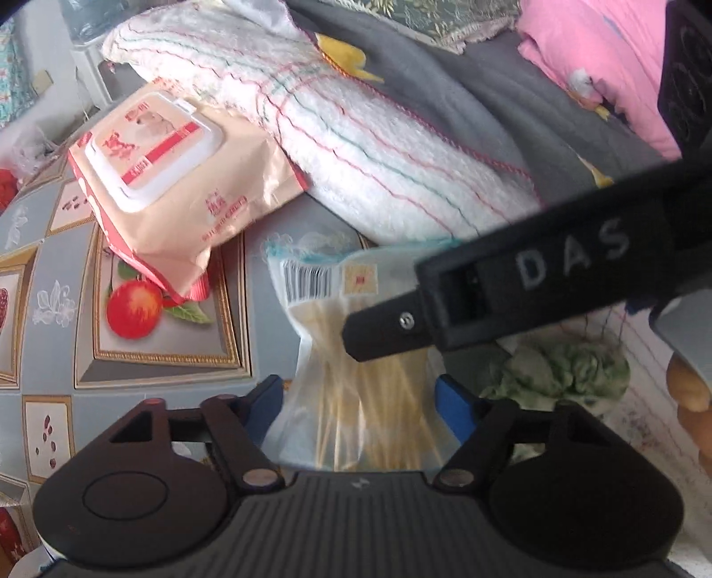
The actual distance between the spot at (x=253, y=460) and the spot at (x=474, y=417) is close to 0.067 m.
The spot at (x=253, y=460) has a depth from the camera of 0.066 m.
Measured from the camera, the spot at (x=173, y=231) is 0.163 m away.
